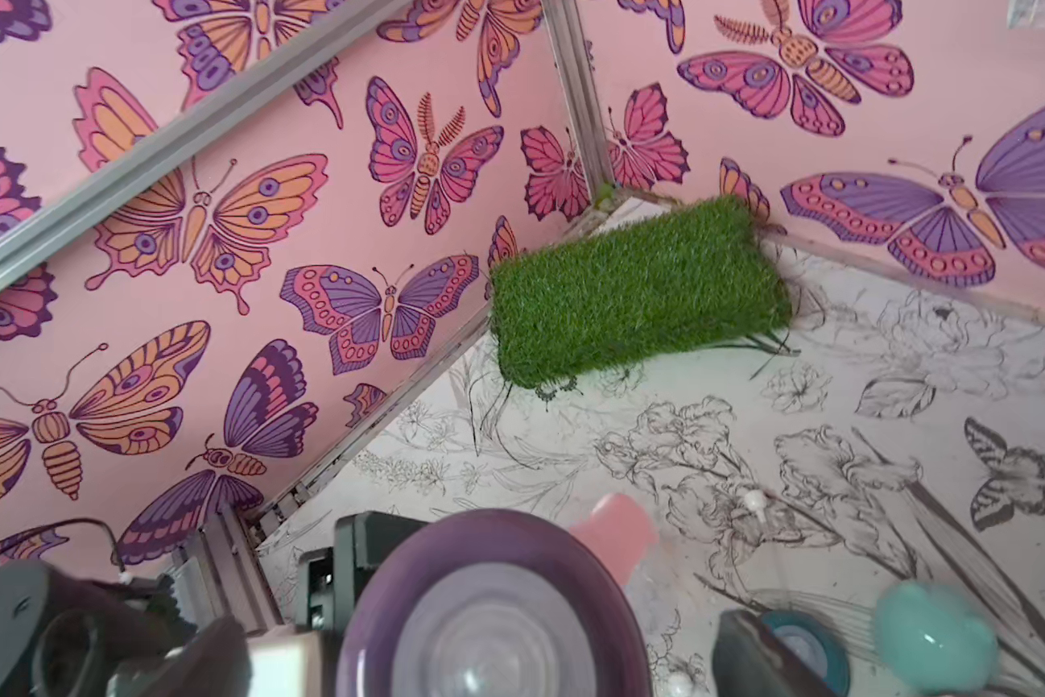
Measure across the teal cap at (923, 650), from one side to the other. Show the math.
Physical size: about 6.7 cm
Edges: (898, 678), (968, 604)
Size in pixels = sqrt((968 - 898)^2 + (678 - 604)^2) = 102 px
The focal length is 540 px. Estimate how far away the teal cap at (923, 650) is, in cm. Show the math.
Depth = focal length * physical size / size in pixels = 540 * 6.7 / 102 = 35.5 cm
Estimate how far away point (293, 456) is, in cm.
77.6
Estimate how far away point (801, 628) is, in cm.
39.9
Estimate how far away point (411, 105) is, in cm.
67.7
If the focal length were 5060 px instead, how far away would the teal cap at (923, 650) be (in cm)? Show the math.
Depth = focal length * physical size / size in pixels = 5060 * 6.7 / 102 = 332.4 cm
